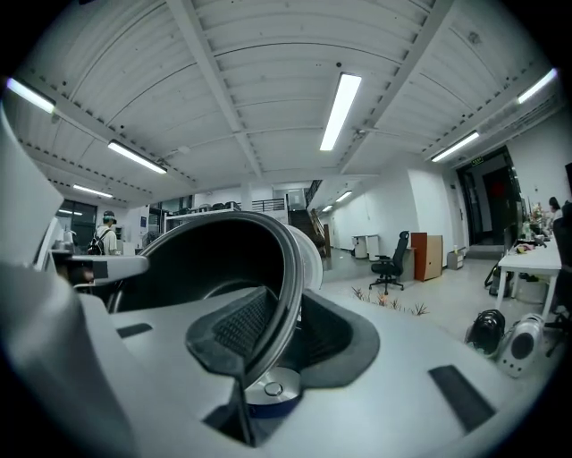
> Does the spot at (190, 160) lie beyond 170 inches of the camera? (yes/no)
no
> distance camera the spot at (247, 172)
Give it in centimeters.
~314.5 centimeters
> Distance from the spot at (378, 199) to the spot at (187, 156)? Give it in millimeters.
~4748 millimeters
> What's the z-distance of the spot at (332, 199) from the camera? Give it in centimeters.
~502.7 centimeters
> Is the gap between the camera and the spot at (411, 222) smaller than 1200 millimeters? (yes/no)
no
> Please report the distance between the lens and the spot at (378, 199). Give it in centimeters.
~335.2 centimeters
